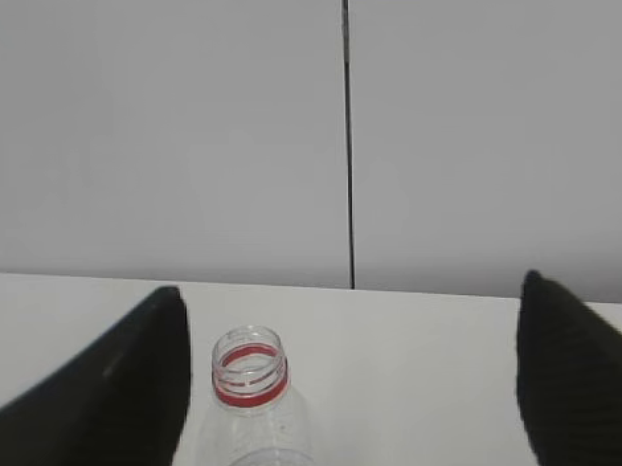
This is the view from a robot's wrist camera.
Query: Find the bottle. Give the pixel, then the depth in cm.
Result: (257,448), 28 cm
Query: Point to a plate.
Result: I can't see the plate here.
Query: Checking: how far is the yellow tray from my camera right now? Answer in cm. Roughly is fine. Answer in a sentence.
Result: I don't see a yellow tray.
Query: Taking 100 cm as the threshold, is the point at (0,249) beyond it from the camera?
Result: nope
